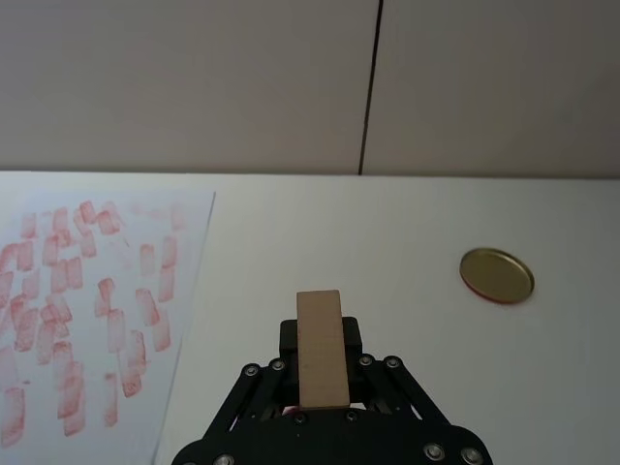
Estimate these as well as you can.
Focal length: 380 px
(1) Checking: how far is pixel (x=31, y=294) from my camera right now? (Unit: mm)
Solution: 320mm.
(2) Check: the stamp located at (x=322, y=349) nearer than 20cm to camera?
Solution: Yep.
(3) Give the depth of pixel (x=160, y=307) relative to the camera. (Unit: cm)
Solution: 31.7cm.
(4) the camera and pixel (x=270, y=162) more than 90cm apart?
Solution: Nope.
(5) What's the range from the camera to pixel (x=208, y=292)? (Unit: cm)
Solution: 32.9cm.
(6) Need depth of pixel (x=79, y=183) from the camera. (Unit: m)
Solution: 0.421m.
